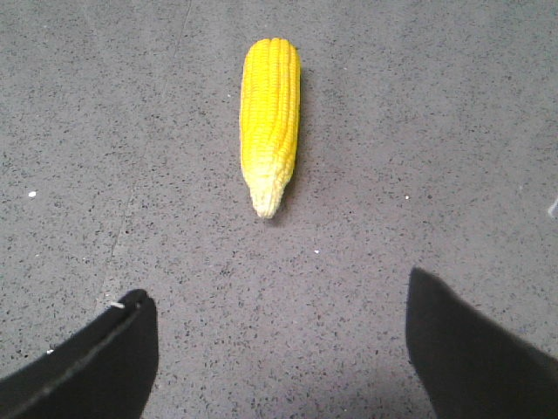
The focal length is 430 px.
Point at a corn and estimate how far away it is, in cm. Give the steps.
Pixel: (270, 95)
Edge pixels: (240, 126), (297, 129)
Size in pixels = √((297 − 240)² + (129 − 126)²) = 57 px
Physical size ≈ 4.6 cm
Depth = focal length × physical size / size in pixels = 430 × 4.6 / 57 = 34.7 cm
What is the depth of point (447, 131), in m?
0.380
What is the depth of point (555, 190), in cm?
34.1
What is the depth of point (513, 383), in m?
0.069
